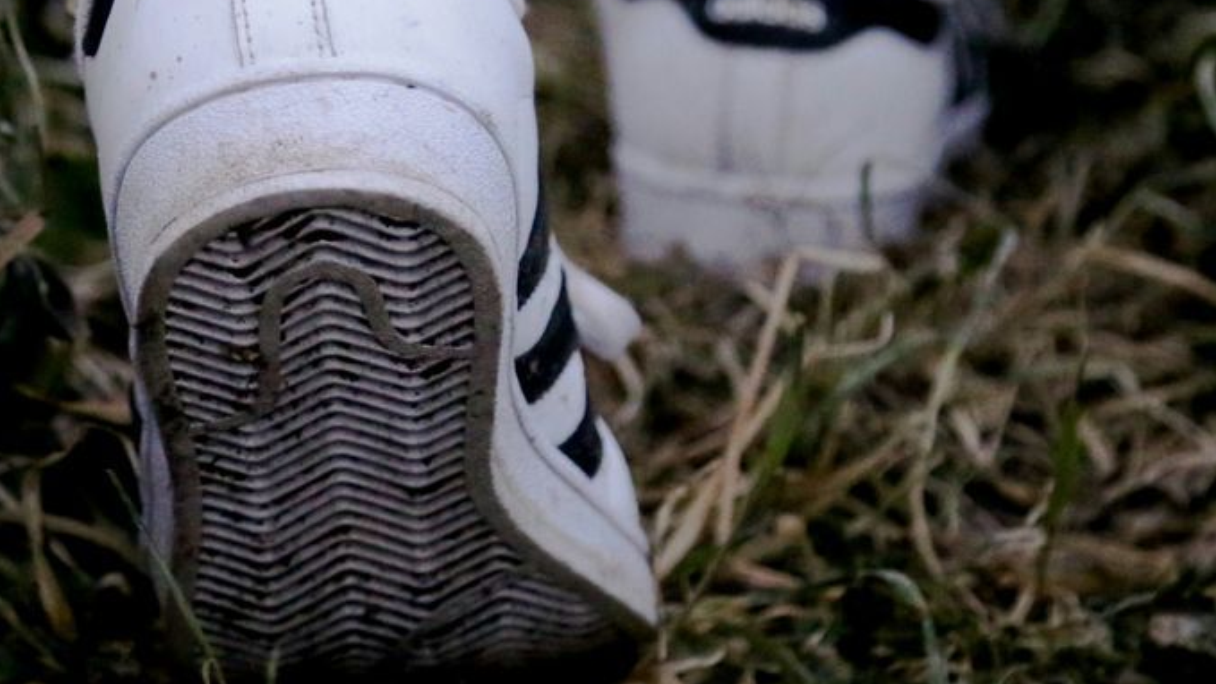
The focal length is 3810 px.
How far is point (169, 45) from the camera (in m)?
0.735
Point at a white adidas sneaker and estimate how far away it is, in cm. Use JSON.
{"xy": [350, 256], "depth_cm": 72.6}
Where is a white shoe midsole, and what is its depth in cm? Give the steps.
Position in the image: (405, 183)
Endpoints: (226, 95), (652, 616)
Size in the image = sqrt((652 - 226)**2 + (616 - 95)**2) = 673 px
True size ~ 12.8 cm
Depth = focal length * true size / size in the image = 3810 * 12.8 / 673 = 72.5 cm
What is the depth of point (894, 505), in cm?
91.5
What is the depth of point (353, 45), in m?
0.726
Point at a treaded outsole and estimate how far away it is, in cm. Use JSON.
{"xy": [350, 459], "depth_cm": 76.0}
